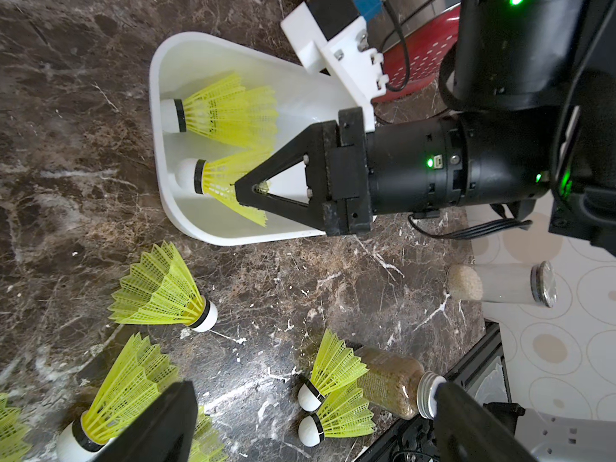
Question: How far does the camera sit from pixel 453,156?
a: 364 mm
b: 78 mm
c: 169 mm
d: 36 mm
Answer: c: 169 mm

Question: For this image, is the camera closer to pixel 345,288 or not, when compared with pixel 56,127?
a: Yes
b: No
Answer: b: No

Question: please estimate depth for pixel 353,114
a: 155 mm
b: 453 mm
c: 222 mm
d: 317 mm
Answer: a: 155 mm

Question: distance pixel 353,114 and pixel 345,288
a: 445 mm
b: 272 mm
Answer: b: 272 mm

Question: From the camera's point of view, is pixel 157,117 more than 150 mm away?
a: No
b: Yes
Answer: b: Yes

Question: How far is pixel 56,127 away from pixel 157,117?
a: 87 mm
b: 211 mm
c: 56 mm
d: 135 mm
Answer: a: 87 mm

Question: How far from the camera would you say pixel 70,419 is?
a: 120 mm
b: 212 mm
Answer: b: 212 mm

Question: Give me the depth of pixel 259,434.
a: 180 mm
b: 296 mm
Answer: b: 296 mm

